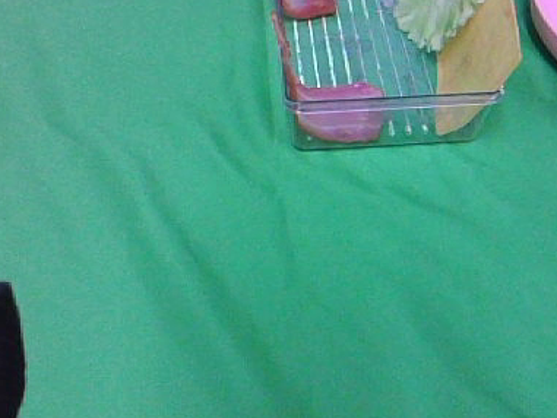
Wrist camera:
Estimate depth: the spot at pixel (18, 376).
A) 12.4cm
B) 3.0cm
C) 6.1cm
A)
How far from the spot at pixel (347, 414) is the spot at pixel (294, 189)?
A) 13.7cm
B) 23.3cm
A)
Who is nearer to the camera, the spot at pixel (347, 414) or the spot at pixel (377, 38)?
A) the spot at pixel (377, 38)
B) the spot at pixel (347, 414)
B)
